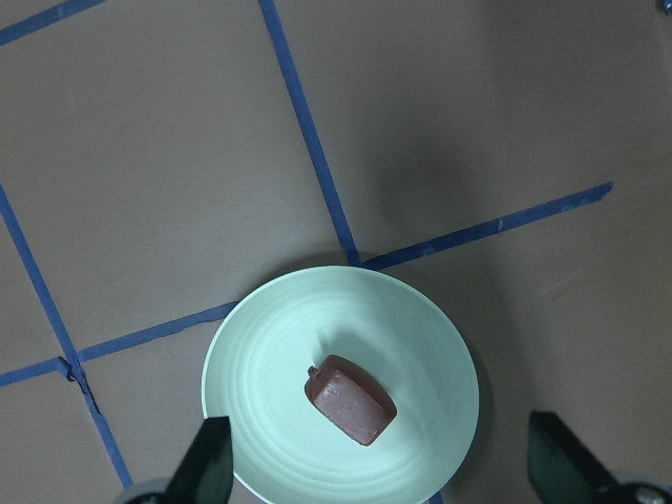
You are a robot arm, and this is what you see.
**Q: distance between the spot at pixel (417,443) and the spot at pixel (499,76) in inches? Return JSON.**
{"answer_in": 11}

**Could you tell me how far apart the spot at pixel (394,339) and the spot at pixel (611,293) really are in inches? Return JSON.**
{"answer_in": 6}

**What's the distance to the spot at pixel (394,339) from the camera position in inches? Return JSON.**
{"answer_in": 14}

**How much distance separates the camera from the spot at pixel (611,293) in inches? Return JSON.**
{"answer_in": 14}

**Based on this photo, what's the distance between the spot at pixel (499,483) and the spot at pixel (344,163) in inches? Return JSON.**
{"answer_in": 11}

